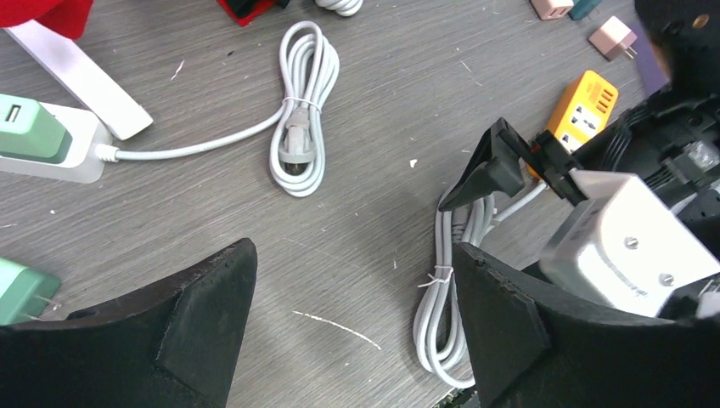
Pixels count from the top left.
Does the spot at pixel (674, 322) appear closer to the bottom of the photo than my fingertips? yes
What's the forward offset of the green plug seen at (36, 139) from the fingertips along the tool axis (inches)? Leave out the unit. 3.9
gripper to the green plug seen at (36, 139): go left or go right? left
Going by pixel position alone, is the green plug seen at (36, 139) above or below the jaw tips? above
